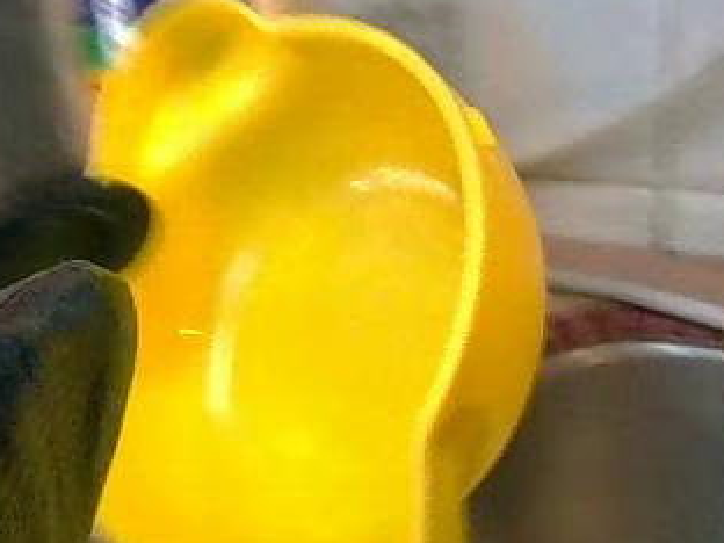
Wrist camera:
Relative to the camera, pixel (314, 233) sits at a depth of 0.215 m.
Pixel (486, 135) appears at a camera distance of 0.166 m.
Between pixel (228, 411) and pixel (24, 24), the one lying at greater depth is pixel (24, 24).
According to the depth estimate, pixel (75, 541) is 0.086 m from the camera.
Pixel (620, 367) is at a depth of 0.438 m.
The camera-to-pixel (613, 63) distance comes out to 0.481 m.
